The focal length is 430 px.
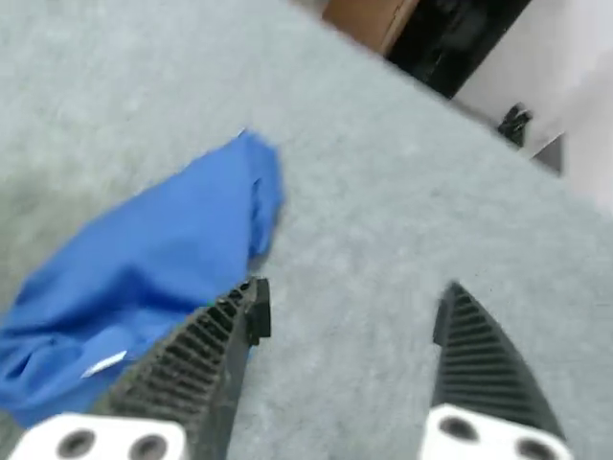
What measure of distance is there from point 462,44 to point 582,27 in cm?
32.2

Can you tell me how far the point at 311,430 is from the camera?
258mm

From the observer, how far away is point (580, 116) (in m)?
1.013

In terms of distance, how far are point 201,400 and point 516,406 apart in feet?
0.196

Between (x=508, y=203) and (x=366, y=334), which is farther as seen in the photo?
(x=508, y=203)

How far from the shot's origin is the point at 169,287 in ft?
0.886

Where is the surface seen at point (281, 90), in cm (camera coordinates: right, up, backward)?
(-1.9, 12.9, -42.2)

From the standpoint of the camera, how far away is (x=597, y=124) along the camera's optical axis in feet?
3.032

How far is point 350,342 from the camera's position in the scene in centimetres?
29.4

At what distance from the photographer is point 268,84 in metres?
0.423

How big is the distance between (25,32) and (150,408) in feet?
1.416

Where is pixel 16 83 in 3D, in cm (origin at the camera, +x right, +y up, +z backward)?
(-23.1, 11.4, -35.4)

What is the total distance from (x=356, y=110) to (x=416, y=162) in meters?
0.079

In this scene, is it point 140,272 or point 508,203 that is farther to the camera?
point 508,203

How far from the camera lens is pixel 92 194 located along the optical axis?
1.037 ft

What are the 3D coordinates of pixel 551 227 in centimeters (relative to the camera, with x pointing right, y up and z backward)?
(22.7, -0.3, -39.7)

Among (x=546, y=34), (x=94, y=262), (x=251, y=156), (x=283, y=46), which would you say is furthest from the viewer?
(x=546, y=34)

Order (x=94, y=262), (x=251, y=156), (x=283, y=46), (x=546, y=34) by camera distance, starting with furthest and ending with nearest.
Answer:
1. (x=546, y=34)
2. (x=283, y=46)
3. (x=251, y=156)
4. (x=94, y=262)

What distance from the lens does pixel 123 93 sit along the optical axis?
37.6 centimetres

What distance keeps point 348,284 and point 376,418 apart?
3.59 inches

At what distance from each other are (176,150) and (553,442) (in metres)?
0.330

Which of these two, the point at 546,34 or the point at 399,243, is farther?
the point at 546,34

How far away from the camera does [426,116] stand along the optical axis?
1.464ft
